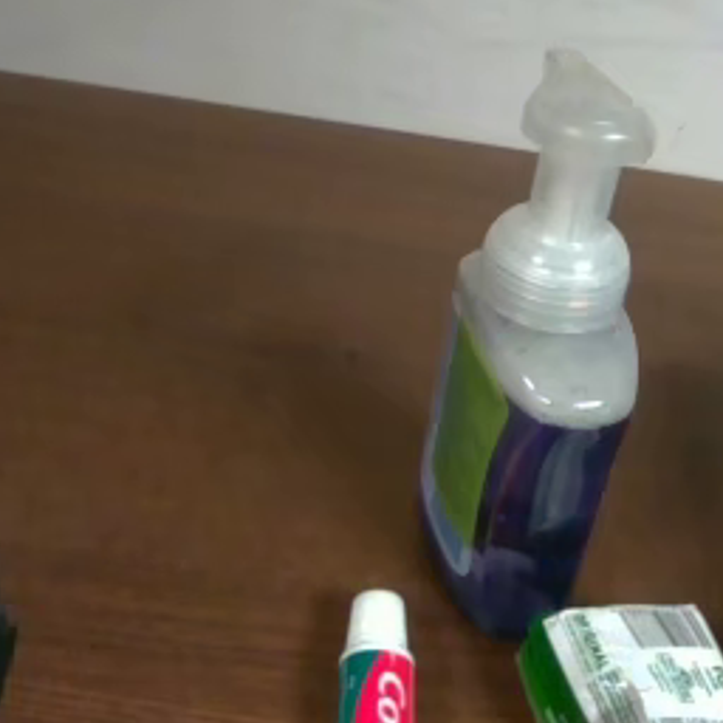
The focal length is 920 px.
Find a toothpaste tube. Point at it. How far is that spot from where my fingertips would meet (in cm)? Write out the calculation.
Where the fingertips would meet: at (446, 581), depth ≈ 9.5 cm
Toothpaste tube: at (374, 662), depth ≈ 25.0 cm
Forward = object depth - fingertip depth = 25.0 - 9.5 = 15.5 cm
Right of the fingertips ≈ -2.1 cm
Down from the fingertips ≈ 7.7 cm
Straight-line distance = √(forward² + right² + down²) = √(15.5² + (-2.1)² + 7.7²) = 17.4 cm
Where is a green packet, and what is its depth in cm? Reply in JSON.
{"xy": [636, 696], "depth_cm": 23.8}
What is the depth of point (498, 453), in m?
0.253
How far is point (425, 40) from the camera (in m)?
0.598
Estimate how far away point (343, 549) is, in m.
0.311
